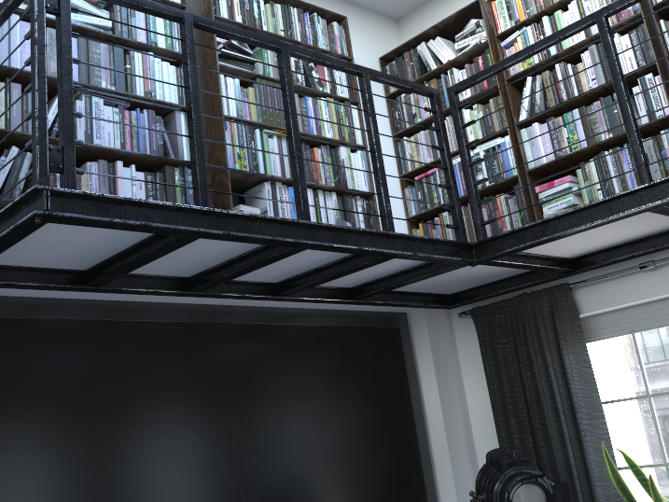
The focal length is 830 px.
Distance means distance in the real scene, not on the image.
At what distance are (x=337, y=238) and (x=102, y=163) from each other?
3.52 ft

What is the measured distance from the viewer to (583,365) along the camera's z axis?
15.0 ft

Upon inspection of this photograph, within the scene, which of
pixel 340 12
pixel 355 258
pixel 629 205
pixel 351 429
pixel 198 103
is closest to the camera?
pixel 198 103

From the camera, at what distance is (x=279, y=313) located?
450 cm

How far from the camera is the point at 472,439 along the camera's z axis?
5146 millimetres

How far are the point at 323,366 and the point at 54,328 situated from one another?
1.58 metres

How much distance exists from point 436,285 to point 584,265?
33.0 inches

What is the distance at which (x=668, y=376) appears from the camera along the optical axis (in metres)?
4.47

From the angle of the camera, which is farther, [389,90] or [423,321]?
[389,90]

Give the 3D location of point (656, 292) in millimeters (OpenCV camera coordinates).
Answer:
(1655, 208, 4389)

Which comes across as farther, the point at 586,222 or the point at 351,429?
the point at 351,429

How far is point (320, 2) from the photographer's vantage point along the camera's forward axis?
17.4 feet

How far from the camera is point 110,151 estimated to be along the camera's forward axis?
3563 mm

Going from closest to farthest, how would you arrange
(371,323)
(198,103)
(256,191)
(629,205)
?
(198,103)
(629,205)
(256,191)
(371,323)

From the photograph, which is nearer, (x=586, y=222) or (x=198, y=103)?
(x=198, y=103)

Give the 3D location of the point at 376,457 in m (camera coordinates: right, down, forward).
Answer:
(0.23, 1.14, 4.72)

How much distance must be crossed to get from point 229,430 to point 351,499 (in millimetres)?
850

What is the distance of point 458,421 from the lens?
5.10 m

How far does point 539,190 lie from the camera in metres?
4.59

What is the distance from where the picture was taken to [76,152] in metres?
3.52

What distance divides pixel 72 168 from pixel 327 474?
243cm

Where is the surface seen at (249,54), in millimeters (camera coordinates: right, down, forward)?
(-451, -1043, 4314)

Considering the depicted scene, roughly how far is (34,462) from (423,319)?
8.34 ft
